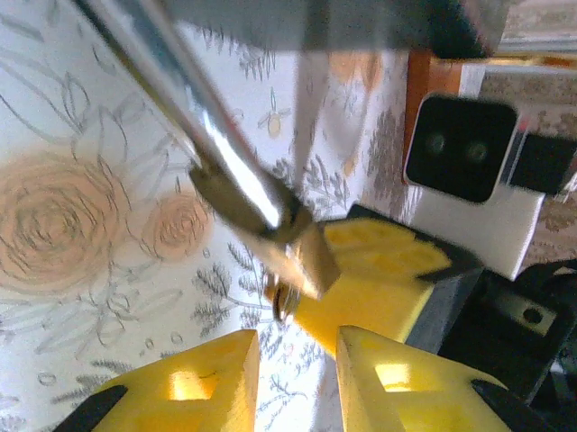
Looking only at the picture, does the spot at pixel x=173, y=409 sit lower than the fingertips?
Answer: yes
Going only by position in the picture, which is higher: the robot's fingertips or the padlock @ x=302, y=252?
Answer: the padlock @ x=302, y=252
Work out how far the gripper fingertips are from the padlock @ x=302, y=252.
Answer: approx 3.9 centimetres
